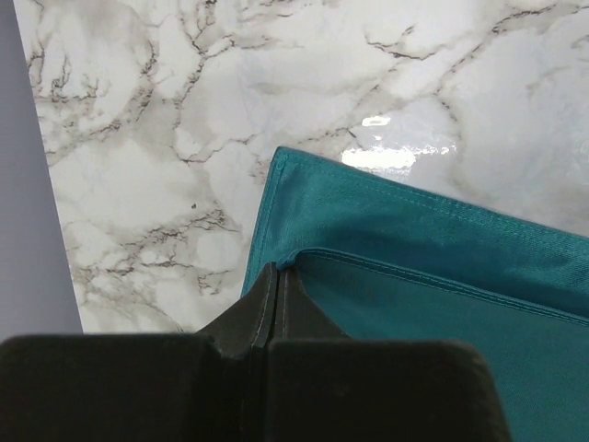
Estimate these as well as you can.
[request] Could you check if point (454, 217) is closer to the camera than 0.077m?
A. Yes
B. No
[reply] B
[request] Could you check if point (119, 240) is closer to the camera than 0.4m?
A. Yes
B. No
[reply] A
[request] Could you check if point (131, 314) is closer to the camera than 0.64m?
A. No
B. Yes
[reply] B
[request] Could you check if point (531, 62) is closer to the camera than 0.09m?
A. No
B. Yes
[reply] A
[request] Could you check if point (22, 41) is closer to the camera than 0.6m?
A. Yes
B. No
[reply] A
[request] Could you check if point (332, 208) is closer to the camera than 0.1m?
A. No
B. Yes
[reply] A
